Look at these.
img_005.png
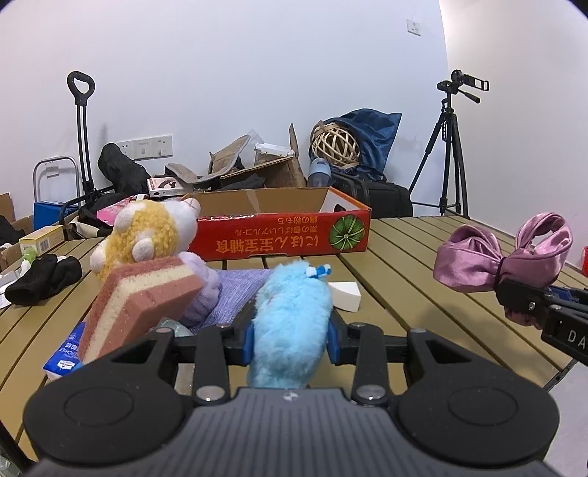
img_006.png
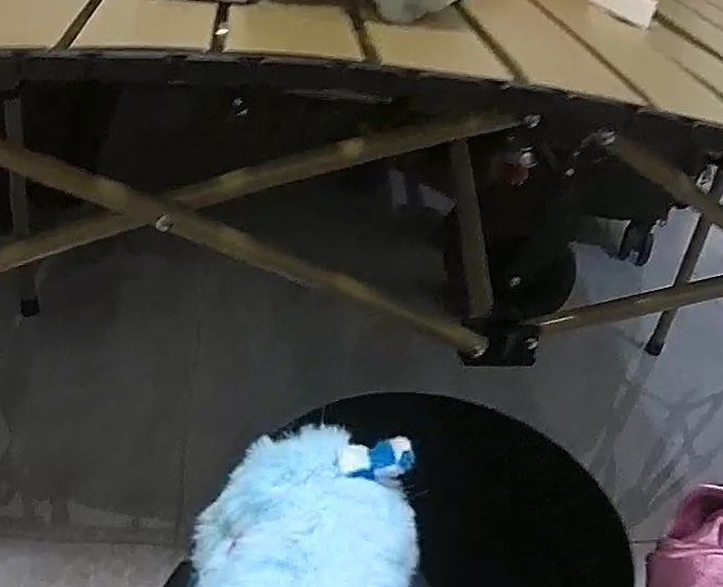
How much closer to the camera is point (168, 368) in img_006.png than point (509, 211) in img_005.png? 47.5 centimetres.
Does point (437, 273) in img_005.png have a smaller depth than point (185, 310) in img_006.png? Yes.
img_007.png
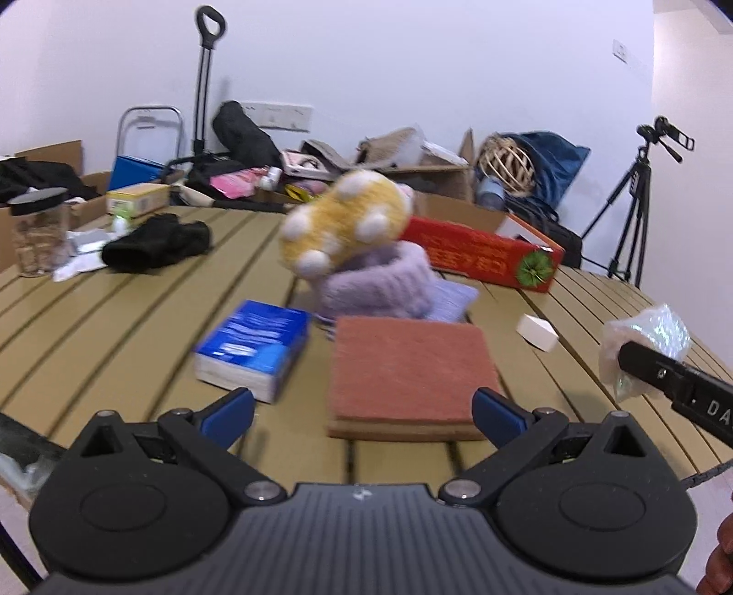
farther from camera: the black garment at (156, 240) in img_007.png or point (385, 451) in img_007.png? The black garment at (156, 240) in img_007.png.
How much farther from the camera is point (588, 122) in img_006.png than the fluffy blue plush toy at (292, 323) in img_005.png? 20.5 centimetres.
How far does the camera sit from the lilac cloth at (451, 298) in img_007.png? 29.4 centimetres.
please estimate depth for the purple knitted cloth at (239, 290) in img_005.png 26.1 centimetres.
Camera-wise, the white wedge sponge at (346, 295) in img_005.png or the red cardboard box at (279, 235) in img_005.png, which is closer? The white wedge sponge.
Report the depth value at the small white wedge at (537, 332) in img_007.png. 32.1 centimetres.
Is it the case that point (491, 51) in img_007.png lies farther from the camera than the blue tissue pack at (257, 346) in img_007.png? Yes.
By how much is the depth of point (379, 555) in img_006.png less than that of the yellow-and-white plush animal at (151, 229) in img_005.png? 8.4 centimetres.
